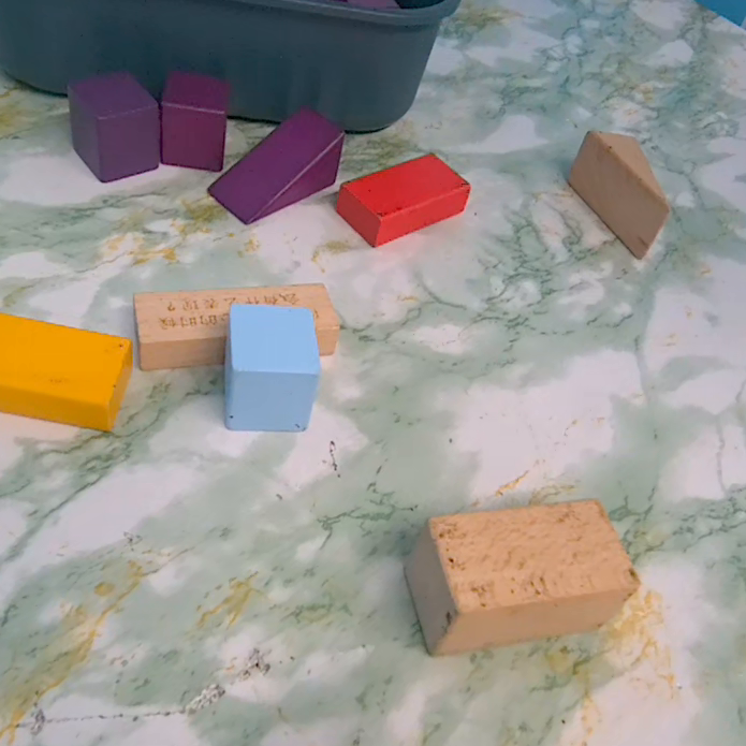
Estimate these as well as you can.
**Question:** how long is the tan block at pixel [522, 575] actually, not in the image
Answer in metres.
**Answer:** Around 0.065 m

